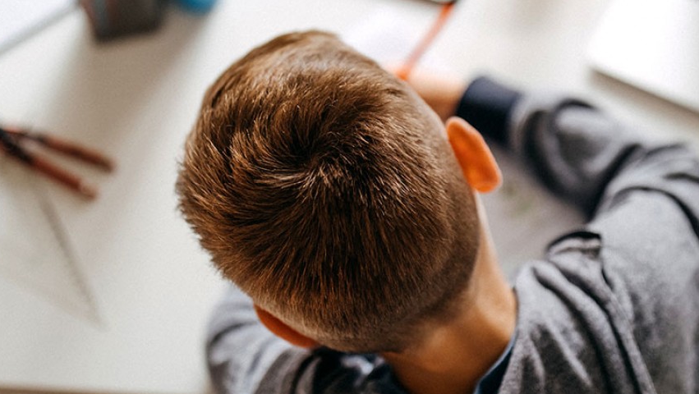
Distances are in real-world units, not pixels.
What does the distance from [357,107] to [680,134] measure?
45 cm

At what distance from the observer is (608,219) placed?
74 cm

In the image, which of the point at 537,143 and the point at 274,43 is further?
the point at 537,143

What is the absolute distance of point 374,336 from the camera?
0.60 metres

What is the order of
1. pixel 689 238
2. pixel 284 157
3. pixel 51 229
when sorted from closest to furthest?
pixel 284 157 → pixel 689 238 → pixel 51 229

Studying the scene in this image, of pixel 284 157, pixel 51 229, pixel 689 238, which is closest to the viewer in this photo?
pixel 284 157

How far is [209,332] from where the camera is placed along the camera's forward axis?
0.78 m

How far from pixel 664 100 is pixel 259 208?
51 centimetres

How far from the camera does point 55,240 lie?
889 millimetres

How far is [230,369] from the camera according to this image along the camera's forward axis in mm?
754

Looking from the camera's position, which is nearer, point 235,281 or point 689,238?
point 235,281

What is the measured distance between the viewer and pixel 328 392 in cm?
66

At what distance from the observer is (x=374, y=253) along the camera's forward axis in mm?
546

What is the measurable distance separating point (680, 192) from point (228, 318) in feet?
1.43

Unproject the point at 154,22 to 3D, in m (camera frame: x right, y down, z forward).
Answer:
(-0.23, -0.21, 0.99)

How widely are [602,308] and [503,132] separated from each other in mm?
252

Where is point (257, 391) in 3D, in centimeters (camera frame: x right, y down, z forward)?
(-7, 16, 70)

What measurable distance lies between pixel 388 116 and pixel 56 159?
0.51 metres

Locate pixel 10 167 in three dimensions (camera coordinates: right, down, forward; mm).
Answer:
(-370, -33, 938)

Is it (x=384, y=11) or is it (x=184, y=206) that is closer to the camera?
(x=184, y=206)

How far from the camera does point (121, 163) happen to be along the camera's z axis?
92 centimetres

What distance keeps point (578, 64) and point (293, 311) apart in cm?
48

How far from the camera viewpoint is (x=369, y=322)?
0.58 m
